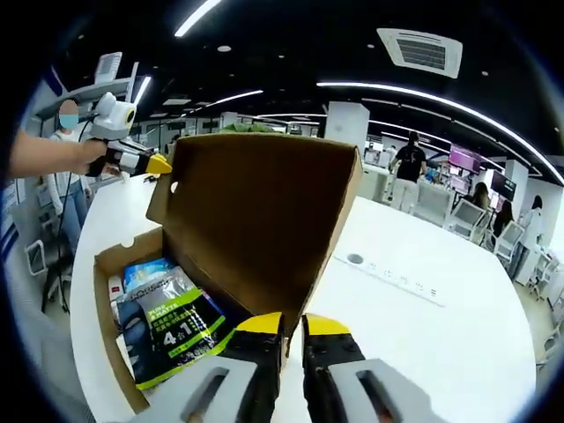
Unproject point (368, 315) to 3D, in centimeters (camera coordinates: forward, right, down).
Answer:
(26.9, 13.2, 14.9)

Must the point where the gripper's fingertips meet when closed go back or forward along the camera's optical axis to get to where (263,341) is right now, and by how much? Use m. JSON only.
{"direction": "back", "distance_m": 0.052}

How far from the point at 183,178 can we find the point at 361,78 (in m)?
4.201

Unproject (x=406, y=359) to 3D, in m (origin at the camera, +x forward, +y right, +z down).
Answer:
(0.182, 0.172, 0.196)

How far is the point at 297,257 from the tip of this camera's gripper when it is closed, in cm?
3.7

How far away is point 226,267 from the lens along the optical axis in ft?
0.615

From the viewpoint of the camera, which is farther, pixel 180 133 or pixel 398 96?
pixel 180 133

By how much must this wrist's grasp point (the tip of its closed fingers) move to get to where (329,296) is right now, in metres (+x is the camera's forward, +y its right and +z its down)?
(0.179, 0.057, 0.068)

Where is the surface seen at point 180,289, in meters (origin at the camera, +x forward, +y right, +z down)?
(0.193, -0.137, 0.078)

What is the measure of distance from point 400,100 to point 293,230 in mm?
5447

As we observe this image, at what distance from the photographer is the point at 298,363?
19.0 cm

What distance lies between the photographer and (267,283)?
6.38 inches

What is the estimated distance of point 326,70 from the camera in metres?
2.778

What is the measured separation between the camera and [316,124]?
5.313 metres

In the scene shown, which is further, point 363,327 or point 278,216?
point 363,327

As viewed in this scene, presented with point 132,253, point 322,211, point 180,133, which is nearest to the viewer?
point 322,211

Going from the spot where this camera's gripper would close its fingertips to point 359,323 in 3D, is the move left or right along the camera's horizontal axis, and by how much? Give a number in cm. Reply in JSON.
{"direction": "right", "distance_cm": 9.8}

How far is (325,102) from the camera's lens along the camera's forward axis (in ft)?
15.885

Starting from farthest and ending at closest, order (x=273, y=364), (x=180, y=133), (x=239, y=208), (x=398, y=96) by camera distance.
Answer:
(x=180, y=133) → (x=398, y=96) → (x=239, y=208) → (x=273, y=364)

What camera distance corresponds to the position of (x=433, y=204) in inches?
62.11

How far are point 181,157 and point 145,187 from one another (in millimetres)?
871

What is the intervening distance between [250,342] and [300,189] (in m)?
0.113

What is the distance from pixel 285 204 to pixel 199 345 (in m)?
0.153

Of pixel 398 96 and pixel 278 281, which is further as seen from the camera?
pixel 398 96

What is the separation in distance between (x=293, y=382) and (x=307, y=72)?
452.8 centimetres

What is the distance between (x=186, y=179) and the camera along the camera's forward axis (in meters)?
0.239

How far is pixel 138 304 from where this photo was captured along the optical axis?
155mm
